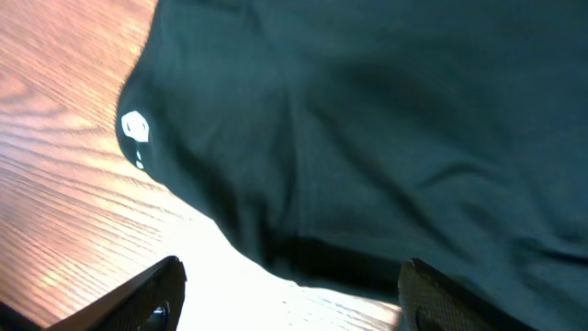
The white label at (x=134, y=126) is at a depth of 20.9cm.
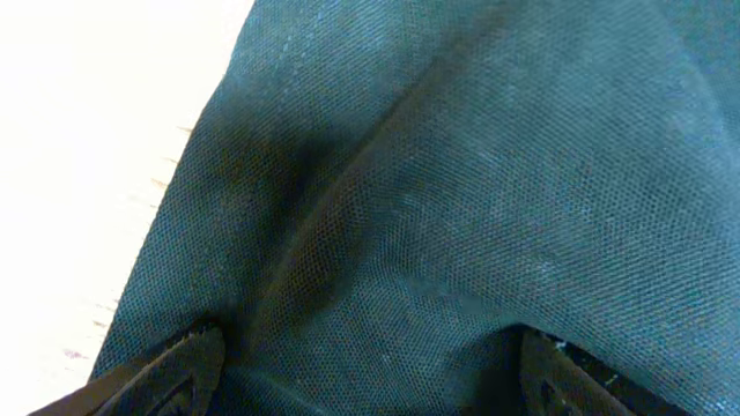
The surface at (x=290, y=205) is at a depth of 9.7cm.
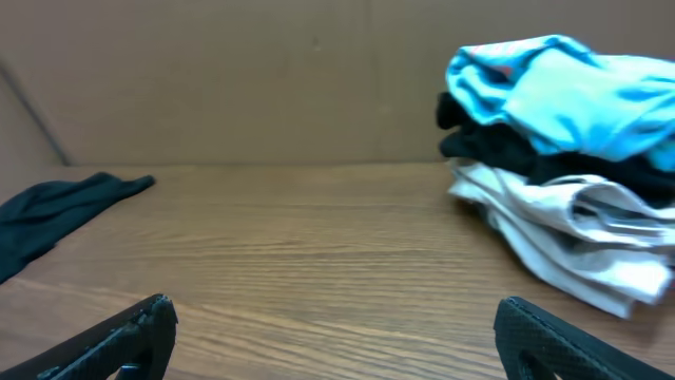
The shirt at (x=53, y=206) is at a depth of 64.2cm.
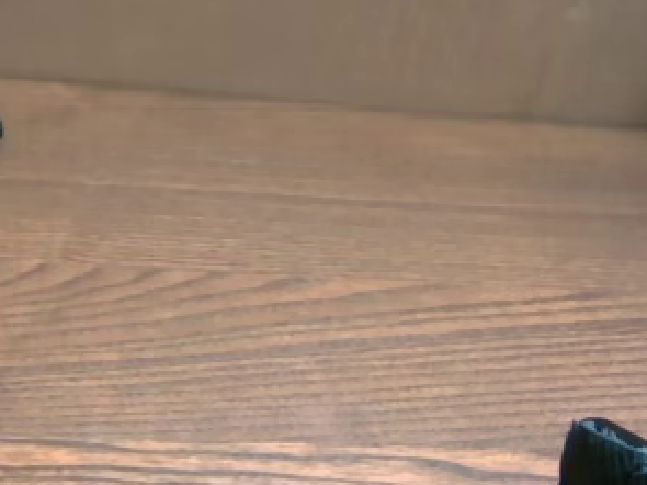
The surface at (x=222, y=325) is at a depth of 36.7cm.
